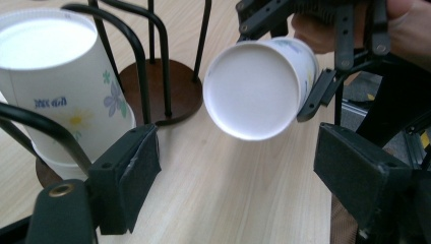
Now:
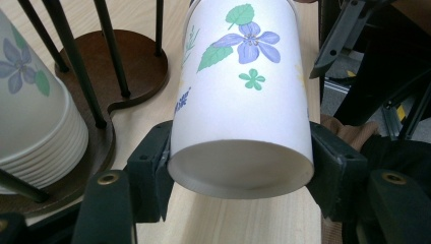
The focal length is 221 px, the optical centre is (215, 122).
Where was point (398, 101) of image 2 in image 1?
[421, 127]
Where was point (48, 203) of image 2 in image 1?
hidden
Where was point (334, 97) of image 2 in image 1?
[353, 119]
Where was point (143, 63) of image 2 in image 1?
[182, 88]
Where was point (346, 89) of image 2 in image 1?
[364, 113]
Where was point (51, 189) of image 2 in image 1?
hidden
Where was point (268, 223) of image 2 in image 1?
[283, 232]
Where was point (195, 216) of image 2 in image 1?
[222, 220]
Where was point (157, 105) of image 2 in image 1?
[192, 124]
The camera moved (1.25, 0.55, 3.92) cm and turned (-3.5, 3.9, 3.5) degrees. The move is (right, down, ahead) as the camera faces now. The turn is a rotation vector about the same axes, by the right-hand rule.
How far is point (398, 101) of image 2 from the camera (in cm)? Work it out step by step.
Same point in image 1: (421, 127)
Lens distortion: small
Without the rotation = (421, 127) rotated by (3.5, -3.9, -3.5) degrees = (394, 102)
Disparity in x = 394 - 398 = -4 px, too small to triangulate
Depth ~ 131.3 cm
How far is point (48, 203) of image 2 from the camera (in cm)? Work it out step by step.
Same point in image 1: hidden, so can't triangulate
Depth ~ 14.5 cm
